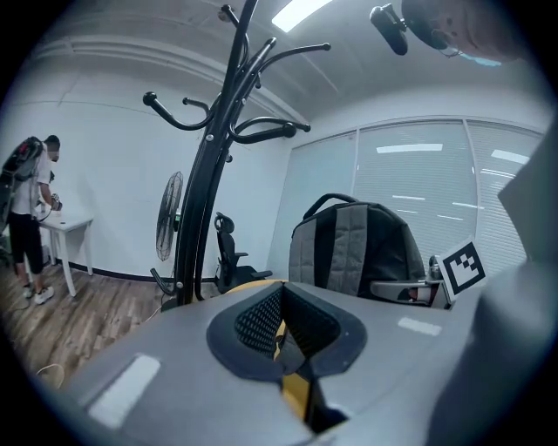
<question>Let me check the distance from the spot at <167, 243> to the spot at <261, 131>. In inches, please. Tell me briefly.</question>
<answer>The estimated distance from the spot at <261, 131> to the spot at <167, 243> is 51.1 inches.</answer>
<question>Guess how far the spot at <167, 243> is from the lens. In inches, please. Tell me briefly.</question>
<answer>The spot at <167, 243> is at a depth of 37.6 inches.</answer>
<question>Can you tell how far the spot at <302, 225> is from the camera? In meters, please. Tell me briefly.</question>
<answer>Looking through the camera, the spot at <302, 225> is about 0.314 meters away.</answer>
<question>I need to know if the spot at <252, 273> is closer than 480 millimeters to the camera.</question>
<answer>no</answer>
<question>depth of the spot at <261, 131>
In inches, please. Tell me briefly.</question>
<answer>The spot at <261, 131> has a depth from the camera of 6.5 inches.</answer>
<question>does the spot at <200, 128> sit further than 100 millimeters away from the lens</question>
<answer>yes</answer>
